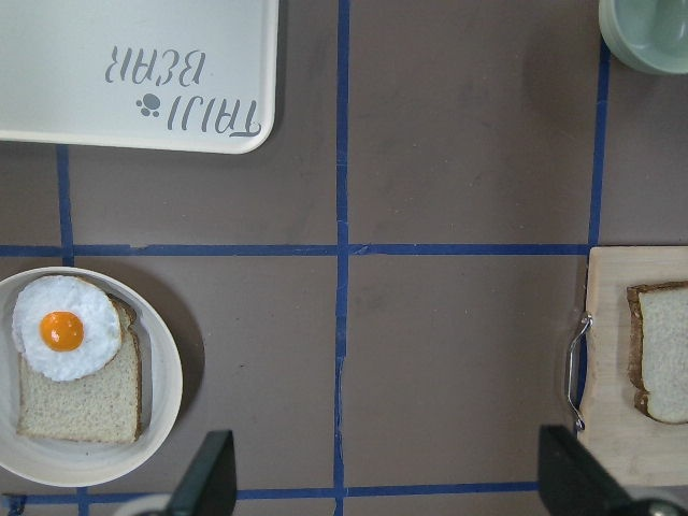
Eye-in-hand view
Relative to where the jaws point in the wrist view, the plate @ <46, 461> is 0.159 m down.
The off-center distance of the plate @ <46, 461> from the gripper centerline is 0.285 m to the left.
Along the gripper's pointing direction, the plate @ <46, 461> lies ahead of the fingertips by 0.274 m.
